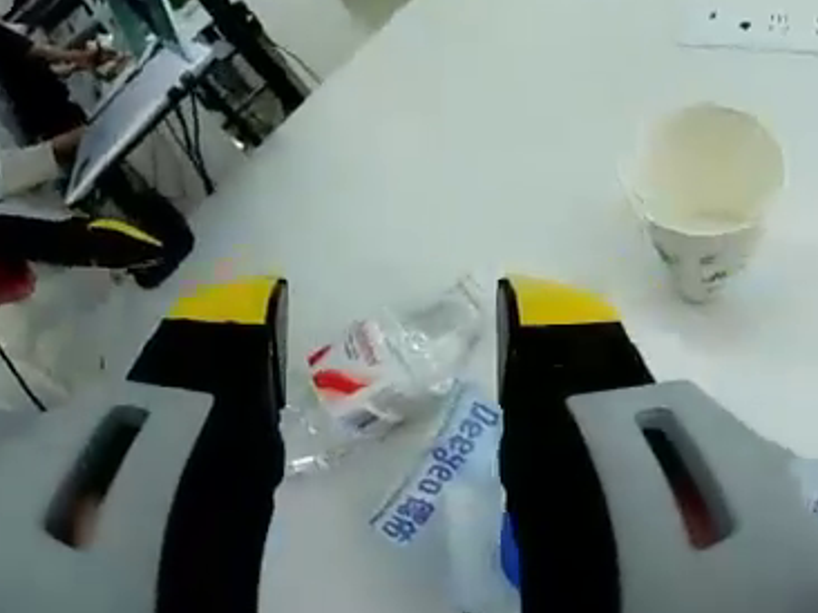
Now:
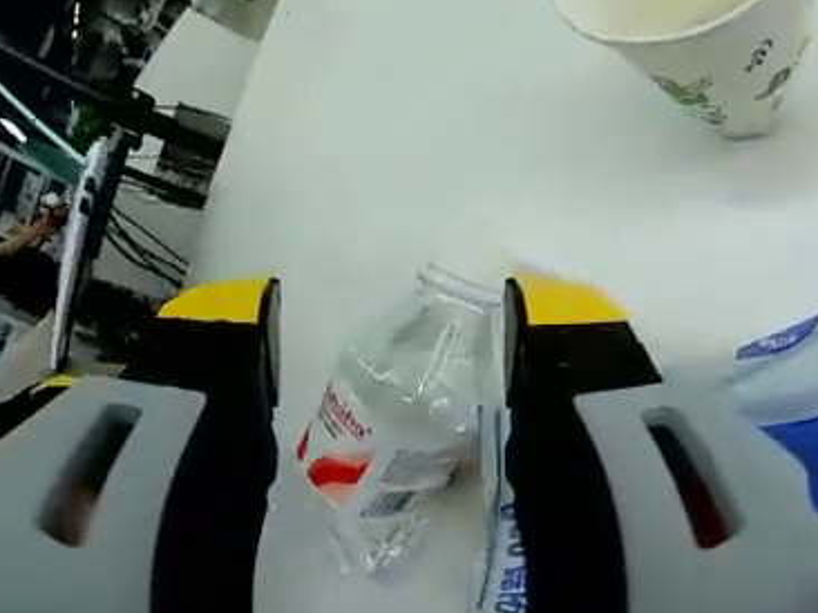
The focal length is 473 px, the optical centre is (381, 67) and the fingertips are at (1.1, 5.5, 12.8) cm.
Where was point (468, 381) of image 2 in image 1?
[455, 359]
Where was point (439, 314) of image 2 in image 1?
[450, 311]
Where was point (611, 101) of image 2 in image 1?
[621, 234]
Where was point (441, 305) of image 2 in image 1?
[454, 305]
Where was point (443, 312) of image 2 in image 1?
[454, 311]
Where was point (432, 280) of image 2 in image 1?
[465, 287]
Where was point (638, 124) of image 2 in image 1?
[630, 257]
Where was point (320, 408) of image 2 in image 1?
[347, 335]
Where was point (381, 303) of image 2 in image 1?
[394, 295]
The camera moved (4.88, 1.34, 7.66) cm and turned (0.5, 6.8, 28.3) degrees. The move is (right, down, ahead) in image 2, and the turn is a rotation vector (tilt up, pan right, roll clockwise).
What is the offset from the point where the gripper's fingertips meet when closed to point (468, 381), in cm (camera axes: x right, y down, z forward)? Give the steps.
In image 1: (455, 359)
Lens distortion: too large to triangulate
Depth by eye ~ 13.4 cm
Right of the camera ~ 3.0 cm
Down from the camera ~ 10.8 cm
Offset = (right, down, depth) - fingertips = (3.0, 10.8, 13.4) - (1.1, 5.5, 12.8) = (1.9, 5.3, 0.6) cm
Would the fingertips close on that exact spot? no
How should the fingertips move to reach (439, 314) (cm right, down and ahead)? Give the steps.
In image 1: (450, 311)
Lens distortion: too large to triangulate
Depth by eye ~ 14.7 cm
Right of the camera ~ 2.0 cm
Down from the camera ~ 8.5 cm
Offset = (right, down, depth) - fingertips = (2.0, 8.5, 14.7) - (1.1, 5.5, 12.8) = (0.9, 3.0, 1.9) cm
Would the fingertips close on that exact spot? no
